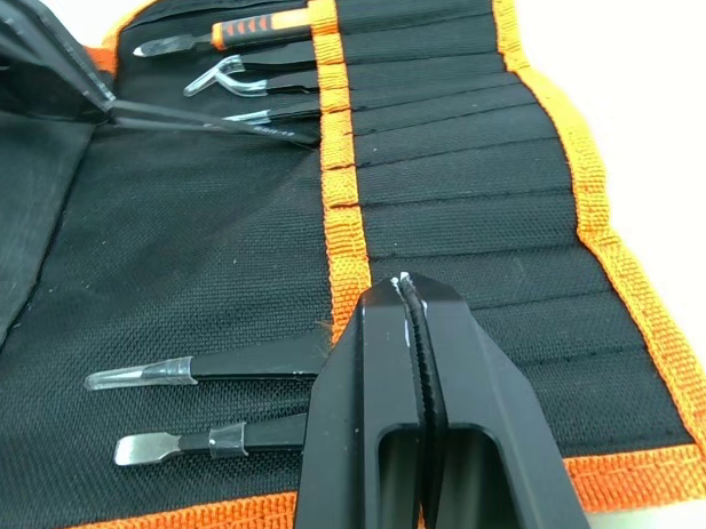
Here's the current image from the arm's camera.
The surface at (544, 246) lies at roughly 11.2 cm from the camera.
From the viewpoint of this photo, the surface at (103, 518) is 9.1 cm away.
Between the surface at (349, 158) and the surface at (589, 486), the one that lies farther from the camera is the surface at (349, 158).
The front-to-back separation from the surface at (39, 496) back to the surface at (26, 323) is 3.1 cm.
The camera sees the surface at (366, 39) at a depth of 16.8 cm.
